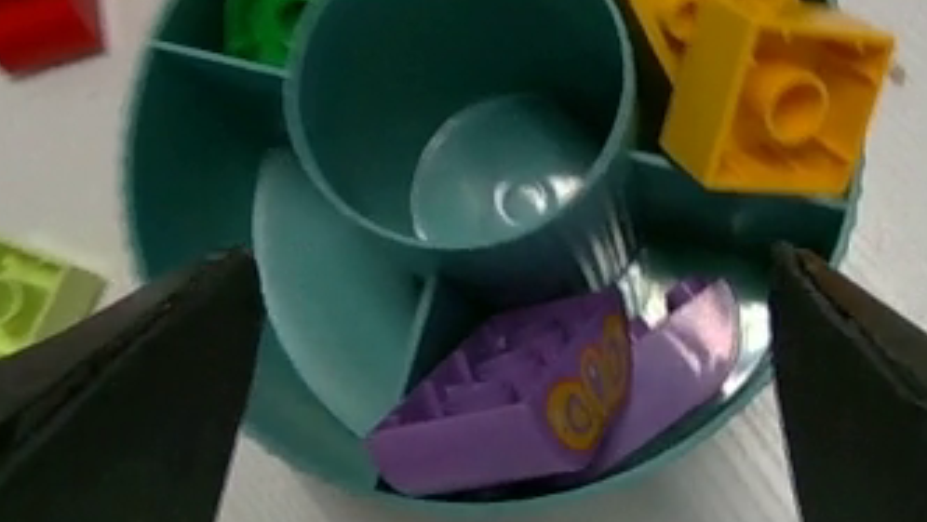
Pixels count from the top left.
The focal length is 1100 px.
Should a rope on the lime lego at <12, 297> be pulled leftwards to centre it in the frame?
Answer:
No.
If the purple lego at <531, 389> is to end up where the lime lego at <12, 297> is now, must it go left or right in the camera view?
Answer:
Left.
